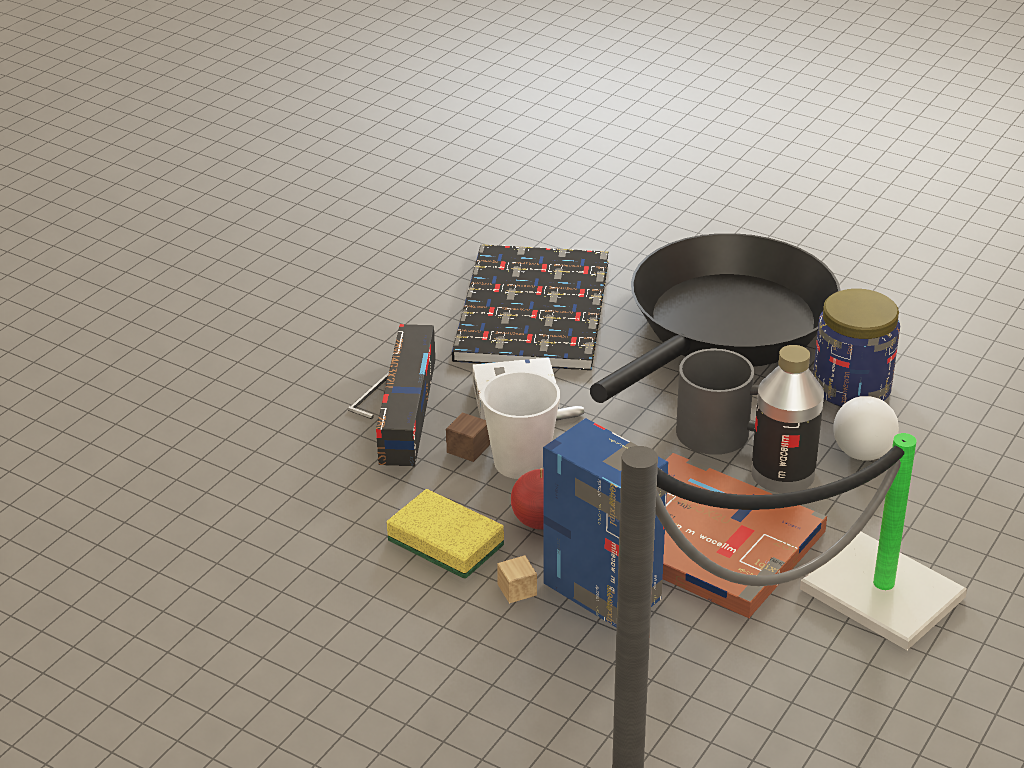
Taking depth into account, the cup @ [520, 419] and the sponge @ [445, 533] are 0.14 m apart.
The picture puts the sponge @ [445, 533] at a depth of 1.74 m.
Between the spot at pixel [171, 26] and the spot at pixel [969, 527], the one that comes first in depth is the spot at pixel [969, 527].
